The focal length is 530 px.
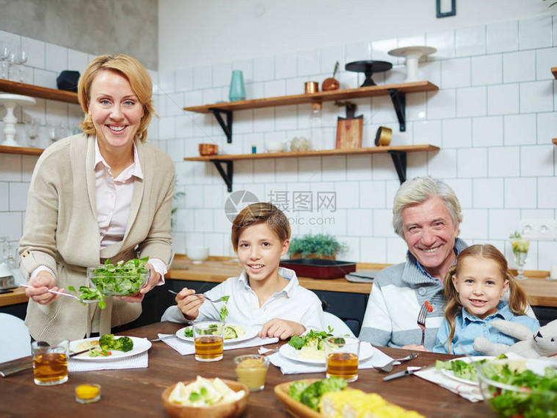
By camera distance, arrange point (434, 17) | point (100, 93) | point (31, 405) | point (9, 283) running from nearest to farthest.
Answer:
point (31, 405) < point (100, 93) < point (9, 283) < point (434, 17)

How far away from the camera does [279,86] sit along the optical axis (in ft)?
11.8

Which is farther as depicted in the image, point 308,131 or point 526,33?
point 308,131

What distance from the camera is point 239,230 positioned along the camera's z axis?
1.99 m

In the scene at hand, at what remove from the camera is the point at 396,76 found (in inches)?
126

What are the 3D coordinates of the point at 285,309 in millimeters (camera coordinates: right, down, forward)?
(25, 364, 1910)

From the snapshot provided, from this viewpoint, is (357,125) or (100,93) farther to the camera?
(357,125)

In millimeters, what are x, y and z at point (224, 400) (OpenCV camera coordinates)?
(-104, 365, 1010)

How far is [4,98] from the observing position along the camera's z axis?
2916 mm

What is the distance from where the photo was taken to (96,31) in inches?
144

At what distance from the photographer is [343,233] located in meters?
3.40

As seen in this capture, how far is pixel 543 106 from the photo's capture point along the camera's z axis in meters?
2.84

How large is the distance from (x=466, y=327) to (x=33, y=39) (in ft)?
9.71

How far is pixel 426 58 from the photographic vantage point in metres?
3.12

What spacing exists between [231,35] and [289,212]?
1.80 meters

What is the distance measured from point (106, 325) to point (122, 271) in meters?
0.56

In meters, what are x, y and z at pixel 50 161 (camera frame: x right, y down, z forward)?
(-0.77, -0.16, 1.79)

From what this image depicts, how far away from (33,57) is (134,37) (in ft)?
2.92

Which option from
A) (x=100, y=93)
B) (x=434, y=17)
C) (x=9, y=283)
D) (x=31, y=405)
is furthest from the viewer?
(x=434, y=17)

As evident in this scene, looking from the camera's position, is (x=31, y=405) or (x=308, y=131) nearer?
(x=31, y=405)

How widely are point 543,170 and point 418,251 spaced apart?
53.0 inches

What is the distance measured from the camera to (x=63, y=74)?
3256mm

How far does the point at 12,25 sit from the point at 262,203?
2.12 metres
